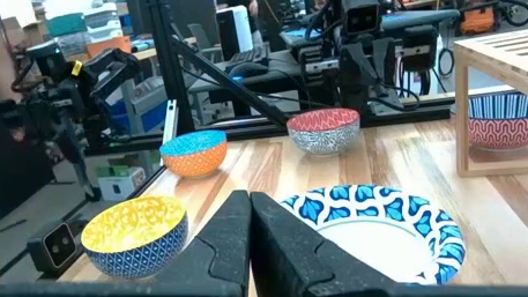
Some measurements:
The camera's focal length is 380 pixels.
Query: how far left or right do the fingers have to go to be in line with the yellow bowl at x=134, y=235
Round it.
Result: I'd say 0.11 m to the left.
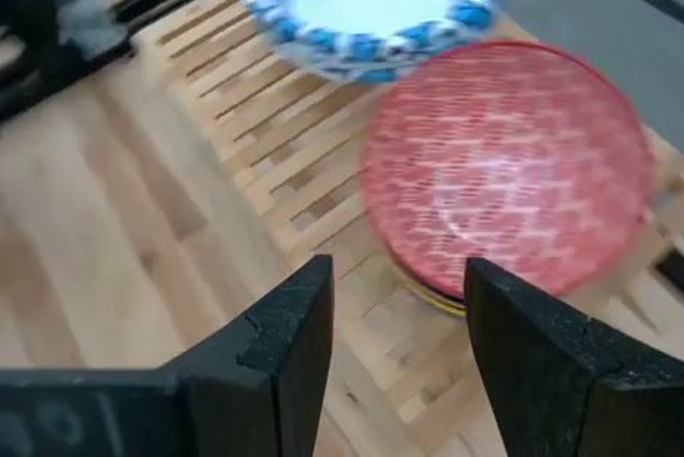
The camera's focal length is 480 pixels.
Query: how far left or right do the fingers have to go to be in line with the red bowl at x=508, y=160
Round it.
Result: I'd say 0.05 m to the right.
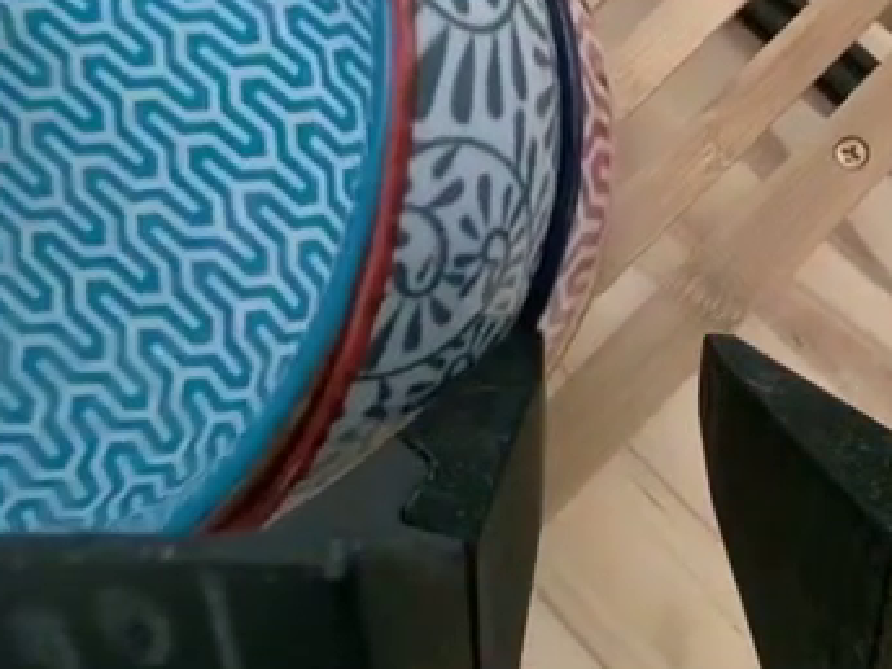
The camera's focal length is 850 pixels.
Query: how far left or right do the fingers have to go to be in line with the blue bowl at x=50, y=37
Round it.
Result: I'd say 0.08 m to the left.
